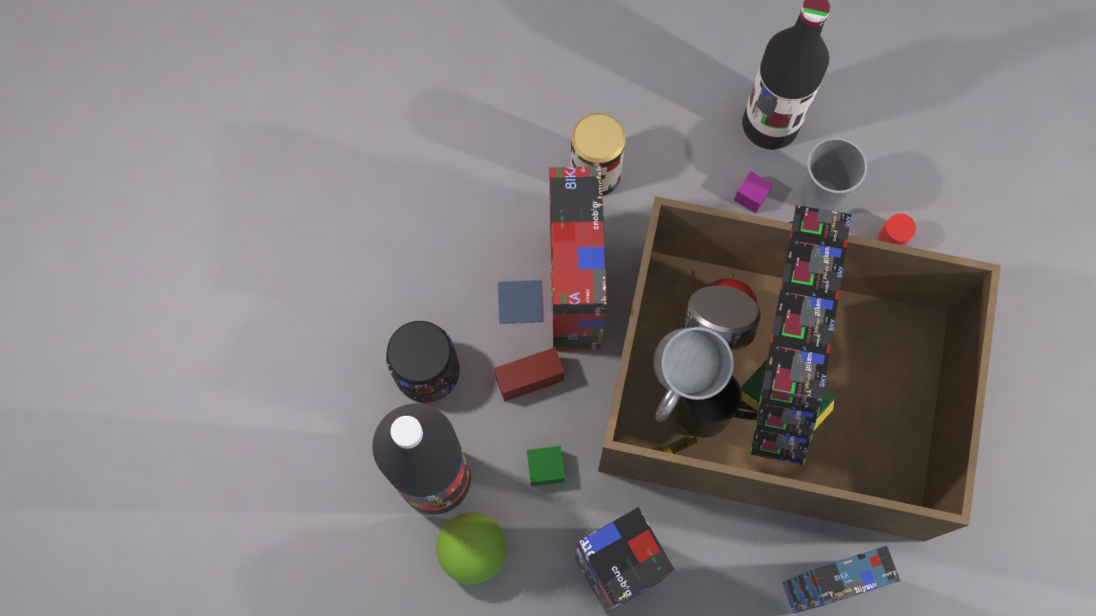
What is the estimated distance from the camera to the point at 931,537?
4.828 feet

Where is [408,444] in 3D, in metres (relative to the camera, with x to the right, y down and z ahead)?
(-0.136, 0.134, 1.230)

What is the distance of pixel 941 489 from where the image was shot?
1448 millimetres

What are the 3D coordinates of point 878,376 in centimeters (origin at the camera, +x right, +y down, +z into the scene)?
(41.1, 8.6, 156.2)

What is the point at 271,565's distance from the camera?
150.4 centimetres

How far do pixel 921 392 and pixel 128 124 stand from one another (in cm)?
108.4

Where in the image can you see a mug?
(691, 366)

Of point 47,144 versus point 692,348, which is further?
point 47,144

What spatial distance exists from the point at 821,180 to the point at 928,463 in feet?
1.26

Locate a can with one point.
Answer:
(599,147)

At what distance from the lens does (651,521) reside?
4.975 feet

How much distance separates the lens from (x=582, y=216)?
4.616ft

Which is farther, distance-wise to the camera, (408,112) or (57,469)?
(408,112)

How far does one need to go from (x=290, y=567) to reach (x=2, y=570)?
1.134ft

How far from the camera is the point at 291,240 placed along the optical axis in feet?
5.31

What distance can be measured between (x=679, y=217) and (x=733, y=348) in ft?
0.55

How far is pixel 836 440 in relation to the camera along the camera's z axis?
5.053ft

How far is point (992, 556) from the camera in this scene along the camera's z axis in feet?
4.93
